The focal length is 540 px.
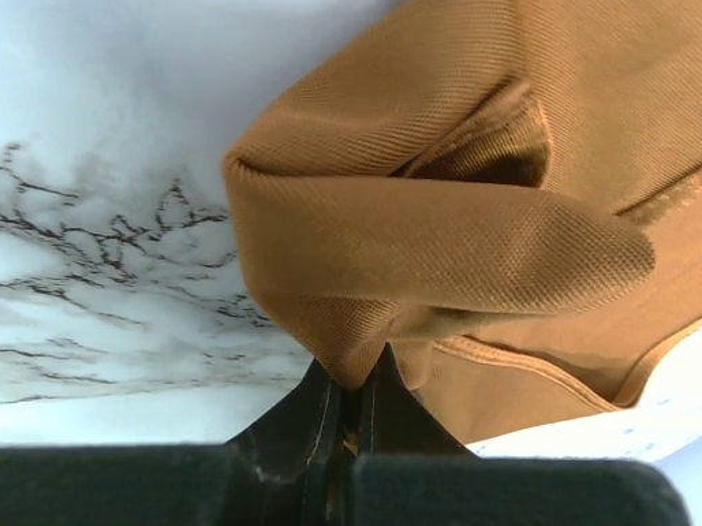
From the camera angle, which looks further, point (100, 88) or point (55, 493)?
point (100, 88)

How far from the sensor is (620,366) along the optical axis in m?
0.228

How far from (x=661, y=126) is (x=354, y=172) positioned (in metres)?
0.083

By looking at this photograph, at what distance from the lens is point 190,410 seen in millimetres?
166

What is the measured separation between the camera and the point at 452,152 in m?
0.102

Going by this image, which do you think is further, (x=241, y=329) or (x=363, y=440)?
(x=241, y=329)

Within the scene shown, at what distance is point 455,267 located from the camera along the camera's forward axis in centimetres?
8.1

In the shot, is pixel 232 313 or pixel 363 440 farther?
pixel 232 313

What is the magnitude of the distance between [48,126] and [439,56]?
6.1 centimetres

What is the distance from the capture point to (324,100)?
8.9 cm

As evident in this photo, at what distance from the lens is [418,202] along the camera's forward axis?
0.084 m

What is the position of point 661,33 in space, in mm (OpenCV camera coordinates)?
(62, -45, 104)

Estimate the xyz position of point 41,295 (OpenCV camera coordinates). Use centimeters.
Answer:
(-6.2, 0.7, 11.0)

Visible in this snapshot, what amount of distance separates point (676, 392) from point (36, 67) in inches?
17.00

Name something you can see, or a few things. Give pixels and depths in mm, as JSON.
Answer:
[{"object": "rust-orange napkin", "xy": [527, 156], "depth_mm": 108}]

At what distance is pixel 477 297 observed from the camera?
82mm

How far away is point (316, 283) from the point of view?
0.093 metres

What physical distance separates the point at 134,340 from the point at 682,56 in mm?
138
